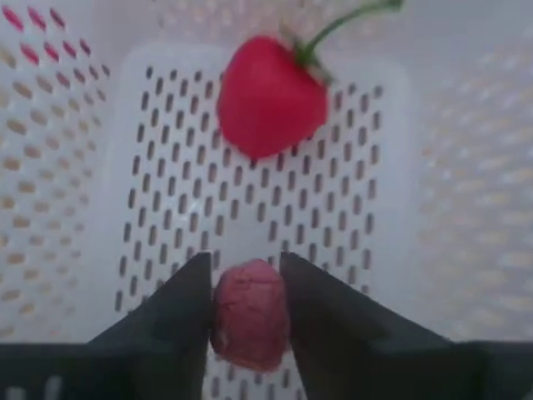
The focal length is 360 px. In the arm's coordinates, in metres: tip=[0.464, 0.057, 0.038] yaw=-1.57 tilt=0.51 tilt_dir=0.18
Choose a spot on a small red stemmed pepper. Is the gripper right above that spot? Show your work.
Small red stemmed pepper: pixel (271, 105)
Going straight down, the gripper lands at: (250, 263)
Error right in the image ≈ 0.007 m
Error up in the image ≈ 0.055 m
Image right, in the arm's axes = (cos(yaw), sin(yaw)) = (cos(-1.57), sin(-1.57)) = (0.001, -1.000)
Image up, in the arm's axes = (-sin(yaw), cos(yaw)) = (1.000, 0.001)
Move = error right × image right + error up × image up = 0.007 × (0.001, -1.000) + 0.055 × (1.000, 0.001) = (0.055, -0.007) m
Goal = tip + move = (0.464, 0.057) + (0.055, -0.007) = (0.519, 0.050) m
Length of the move = √(0.055² + (-0.007)²) = 0.055 m
Lined up (within 0.02 m)? 0.055 ≥ 0.02, so no
